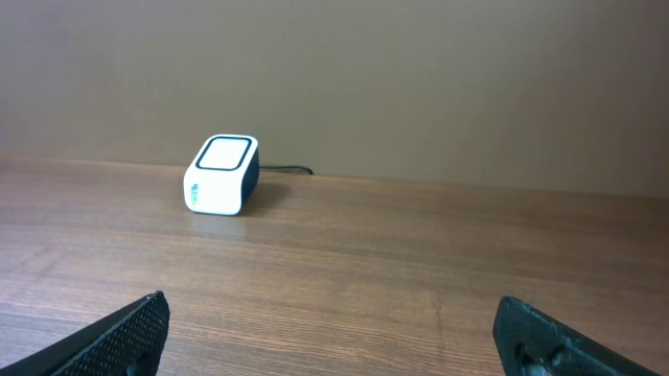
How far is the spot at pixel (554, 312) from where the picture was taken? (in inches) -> 13.3 inches
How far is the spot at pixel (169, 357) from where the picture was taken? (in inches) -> 11.3 inches
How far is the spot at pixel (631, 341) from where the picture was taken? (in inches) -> 12.2 inches
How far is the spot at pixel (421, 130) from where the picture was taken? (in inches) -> 22.8 inches
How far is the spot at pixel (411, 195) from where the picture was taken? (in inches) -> 22.4 inches
